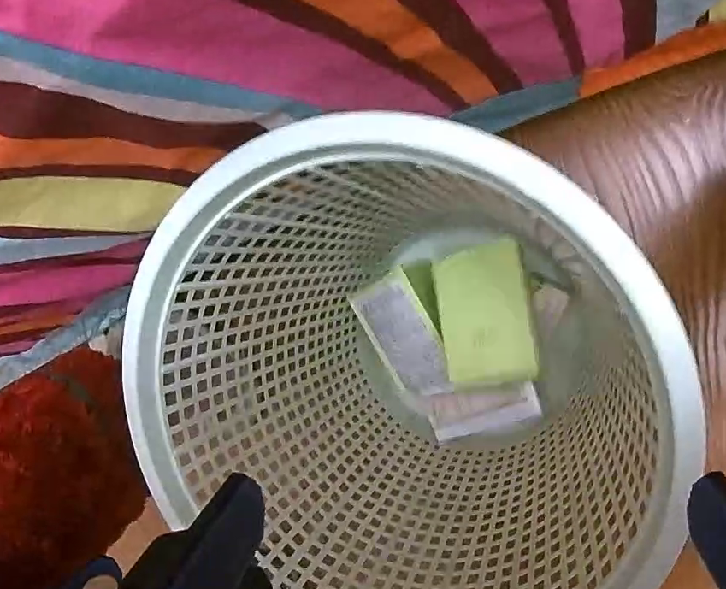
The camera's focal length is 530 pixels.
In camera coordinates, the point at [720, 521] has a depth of 7.6 centimetres.
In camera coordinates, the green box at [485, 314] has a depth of 32.1 centimetres.
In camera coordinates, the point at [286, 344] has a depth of 33.1 centimetres.
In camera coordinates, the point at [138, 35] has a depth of 11.1 centimetres.
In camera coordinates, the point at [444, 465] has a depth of 36.8 centimetres.
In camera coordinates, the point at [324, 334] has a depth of 36.7 centimetres.
